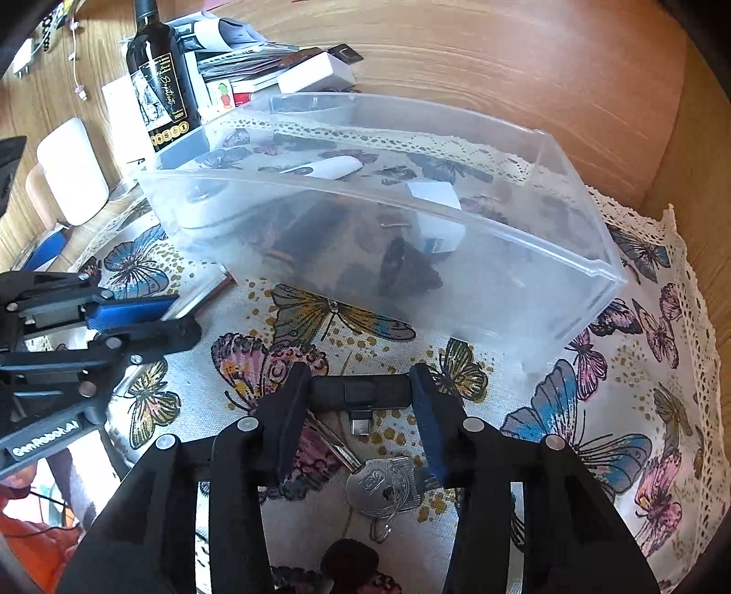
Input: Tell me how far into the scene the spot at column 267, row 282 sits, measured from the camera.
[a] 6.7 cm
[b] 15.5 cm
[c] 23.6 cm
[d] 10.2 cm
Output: b
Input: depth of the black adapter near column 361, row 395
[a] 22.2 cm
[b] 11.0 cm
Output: b
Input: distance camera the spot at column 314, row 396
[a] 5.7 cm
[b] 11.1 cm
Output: b
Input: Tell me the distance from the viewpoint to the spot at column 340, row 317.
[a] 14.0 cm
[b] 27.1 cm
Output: a
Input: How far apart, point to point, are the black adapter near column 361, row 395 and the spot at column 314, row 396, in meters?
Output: 0.019 m
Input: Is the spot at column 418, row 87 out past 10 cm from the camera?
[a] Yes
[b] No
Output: a
